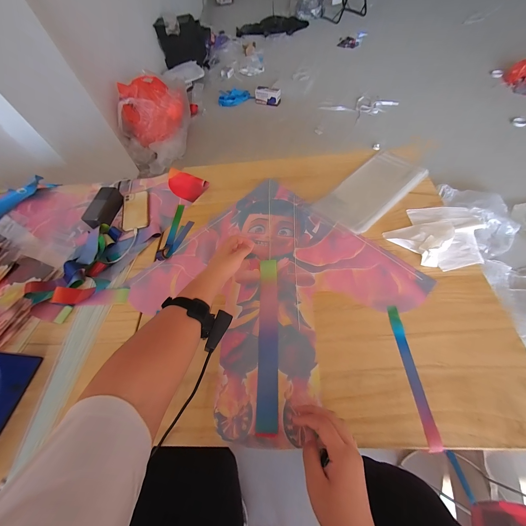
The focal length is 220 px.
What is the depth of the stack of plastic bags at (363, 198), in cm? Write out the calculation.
Endpoints: (312, 207), (428, 173)
Physical span ≈ 35.2 cm
Span in the image = √((428 - 312)² + (207 - 173)²) = 121 px
Distance from the camera = focal length × physical span / span in the image = 220 × 35.2 / 121 = 64.0 cm
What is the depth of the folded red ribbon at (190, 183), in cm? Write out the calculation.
Endpoints: (168, 172), (207, 188)
Physical span ≈ 14.0 cm
Span in the image = √((207 - 168)² + (188 - 172)²) = 42 px
Distance from the camera = focal length × physical span / span in the image = 220 × 14.0 / 42 = 73.3 cm
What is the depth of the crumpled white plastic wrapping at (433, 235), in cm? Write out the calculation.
Endpoints: (383, 237), (476, 240)
Physical span ≈ 23.3 cm
Span in the image = √((476 - 383)² + (240 - 237)²) = 93 px
Distance from the camera = focal length × physical span / span in the image = 220 × 23.3 / 93 = 55.1 cm
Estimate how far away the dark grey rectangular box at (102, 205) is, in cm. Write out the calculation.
Endpoints: (116, 188), (91, 228)
Physical span ≈ 14.5 cm
Span in the image = √((116 - 91)² + (228 - 188)²) = 47 px
Distance from the camera = focal length × physical span / span in the image = 220 × 14.5 / 47 = 67.9 cm
